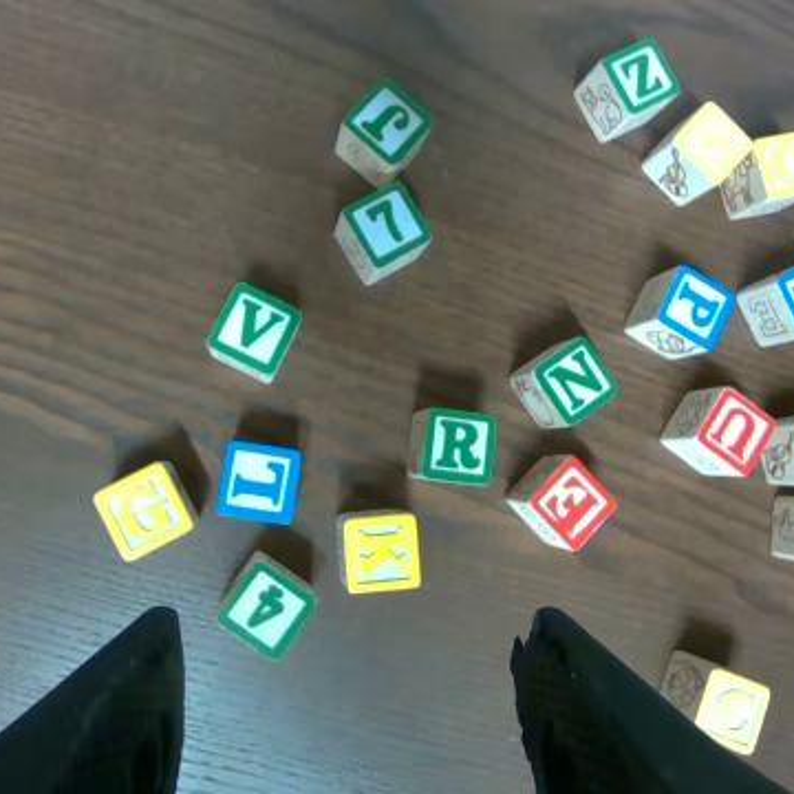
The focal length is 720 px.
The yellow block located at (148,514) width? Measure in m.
0.031
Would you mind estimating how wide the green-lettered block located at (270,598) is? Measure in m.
0.032
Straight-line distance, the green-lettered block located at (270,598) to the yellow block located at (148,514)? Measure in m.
0.058
